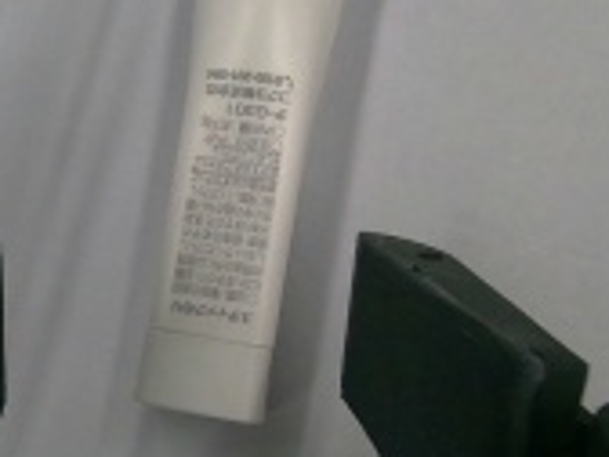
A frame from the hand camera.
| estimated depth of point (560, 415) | 0.080 m |
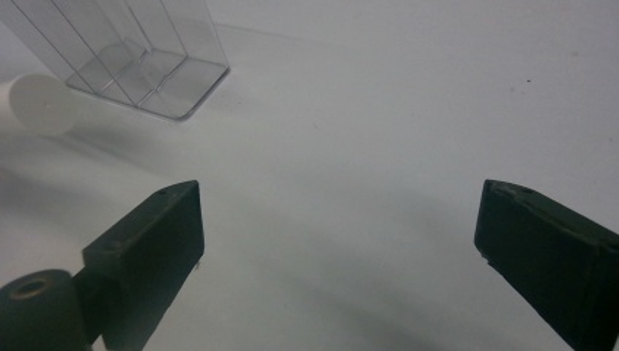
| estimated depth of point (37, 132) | 0.141 m |
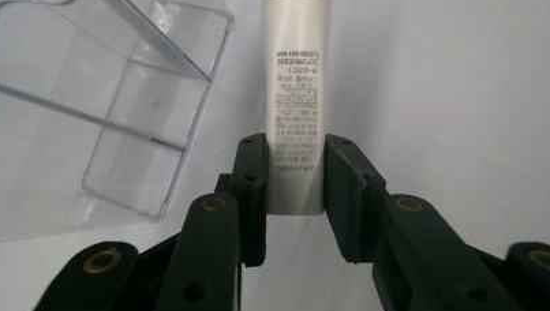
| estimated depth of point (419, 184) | 0.139 m |
